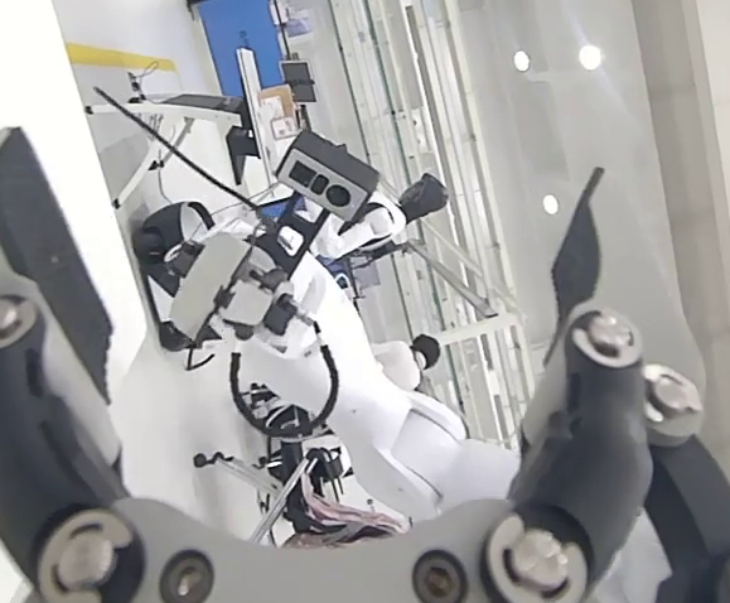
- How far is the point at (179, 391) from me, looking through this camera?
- It's about 3.08 metres away.
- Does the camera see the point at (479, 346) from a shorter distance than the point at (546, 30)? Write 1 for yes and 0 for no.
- 0
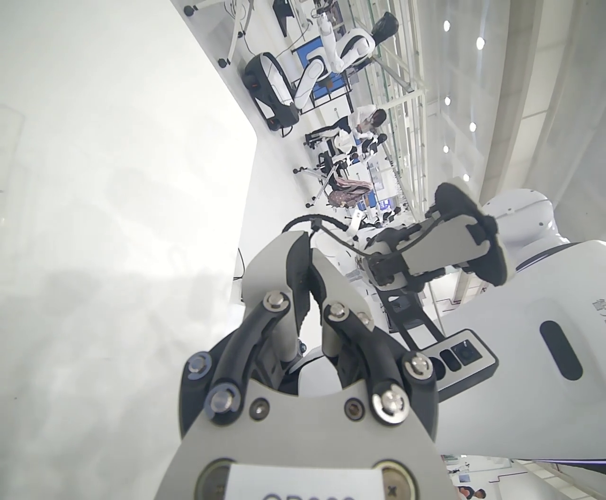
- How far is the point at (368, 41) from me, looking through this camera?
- It's about 1.84 metres away.
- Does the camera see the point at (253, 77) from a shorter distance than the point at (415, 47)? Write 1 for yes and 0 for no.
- 1
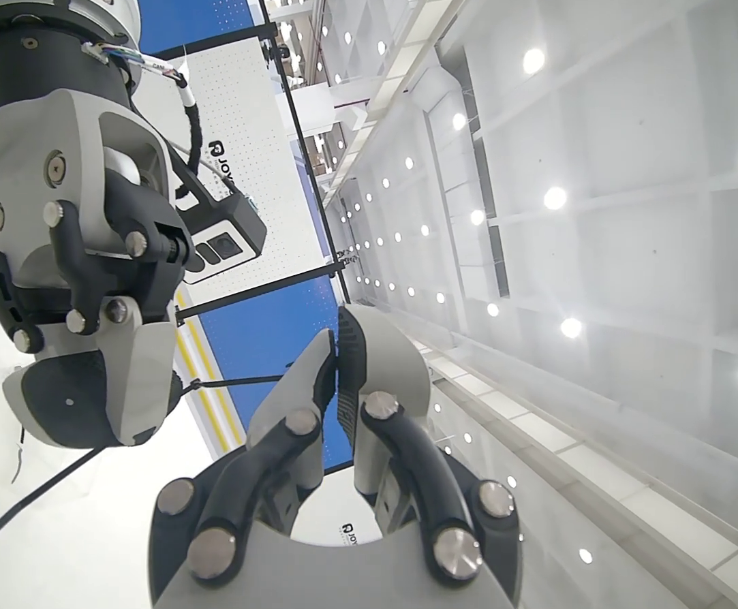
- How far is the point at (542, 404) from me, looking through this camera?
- It's about 4.80 metres away.
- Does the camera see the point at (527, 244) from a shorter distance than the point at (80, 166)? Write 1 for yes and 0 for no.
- 0
